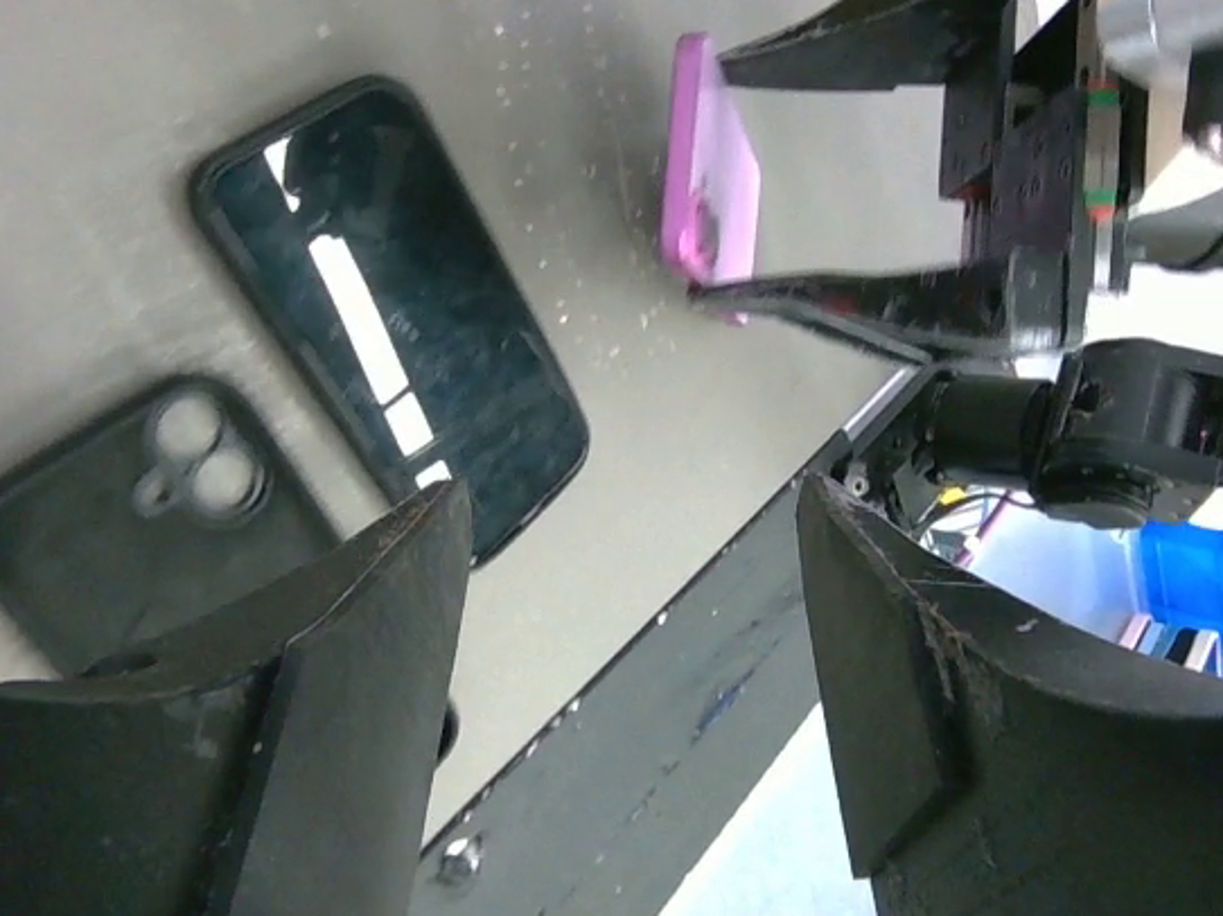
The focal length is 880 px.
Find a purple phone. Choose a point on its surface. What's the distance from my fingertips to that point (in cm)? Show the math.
Where the fingertips would meet: at (630, 501), depth ≈ 14.9 cm
Purple phone: at (711, 177), depth ≈ 27.2 cm
Forward = object depth - fingertip depth = 27.2 - 14.9 = 12.3 cm
Right of the fingertips ≈ 2.6 cm
Down from the fingertips ≈ -8.4 cm
Straight-line distance = sqrt(forward^2 + right^2 + down^2) = sqrt(12.3^2 + 2.6^2 + (-8.4)^2) = 15.1 cm
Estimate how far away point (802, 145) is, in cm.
42.1
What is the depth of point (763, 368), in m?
0.412
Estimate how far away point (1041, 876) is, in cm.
6.4
